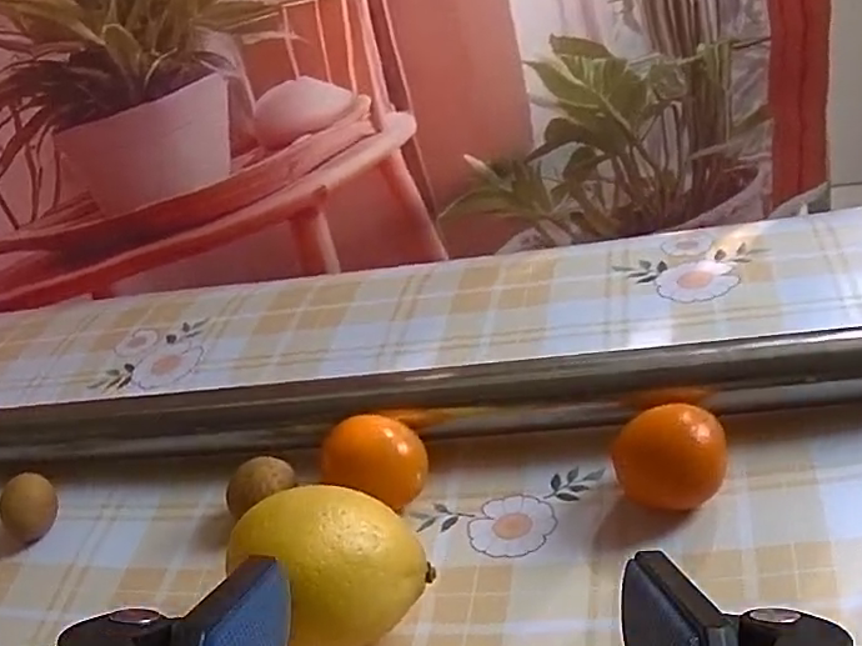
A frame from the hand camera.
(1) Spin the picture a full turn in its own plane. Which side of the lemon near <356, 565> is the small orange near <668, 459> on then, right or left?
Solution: right
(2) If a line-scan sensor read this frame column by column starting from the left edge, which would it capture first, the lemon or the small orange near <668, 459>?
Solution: the lemon
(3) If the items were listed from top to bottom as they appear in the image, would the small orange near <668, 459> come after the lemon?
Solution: no
